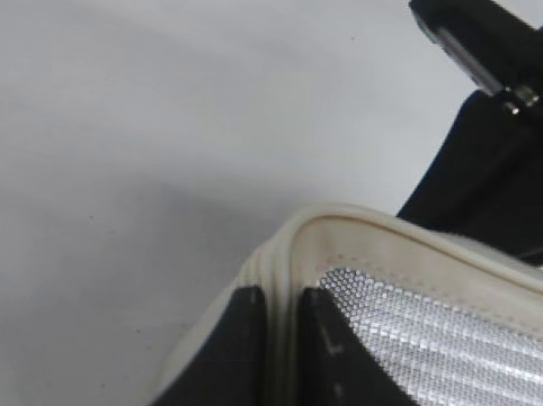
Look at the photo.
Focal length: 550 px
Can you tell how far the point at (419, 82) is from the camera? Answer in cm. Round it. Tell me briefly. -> From where the picture was taken, the point at (419, 82) is about 35 cm away.
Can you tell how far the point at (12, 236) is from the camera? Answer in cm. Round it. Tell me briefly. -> From where the picture was taken, the point at (12, 236) is about 26 cm away.
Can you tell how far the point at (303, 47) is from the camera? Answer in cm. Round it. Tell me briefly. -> From where the picture was taken, the point at (303, 47) is about 34 cm away.
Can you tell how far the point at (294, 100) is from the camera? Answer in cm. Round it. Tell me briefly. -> From where the picture was taken, the point at (294, 100) is about 32 cm away.
